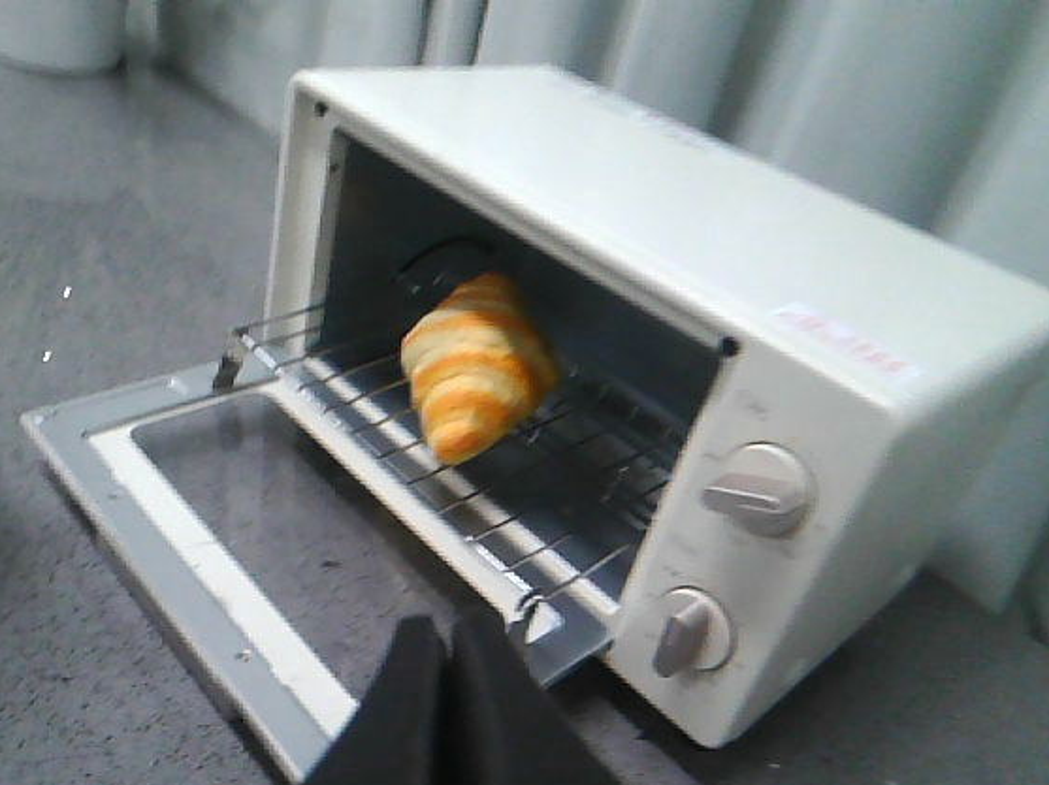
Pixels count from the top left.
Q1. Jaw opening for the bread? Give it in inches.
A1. About 3 inches

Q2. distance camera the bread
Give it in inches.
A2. About 18 inches

